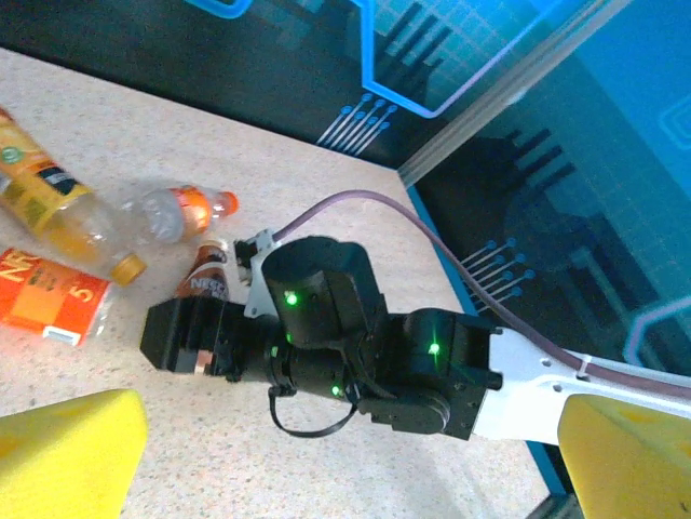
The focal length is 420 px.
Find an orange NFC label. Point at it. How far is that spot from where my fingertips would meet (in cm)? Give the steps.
Where the fingertips would meet: pixel (351, 413), depth ≈ 9.3 cm
Orange NFC label: pixel (46, 296), depth ≈ 31.5 cm
Forward = object depth − fingertip depth = 31.5 − 9.3 = 22.2 cm
Right of the fingertips ≈ -22.7 cm
Down from the fingertips ≈ -0.6 cm
Straight-line distance = √(forward² + right² + down²) = √(22.2² + (-22.7)² + (-0.6)²) = 31.8 cm
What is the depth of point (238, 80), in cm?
62.5
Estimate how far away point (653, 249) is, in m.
0.68
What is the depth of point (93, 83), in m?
0.53
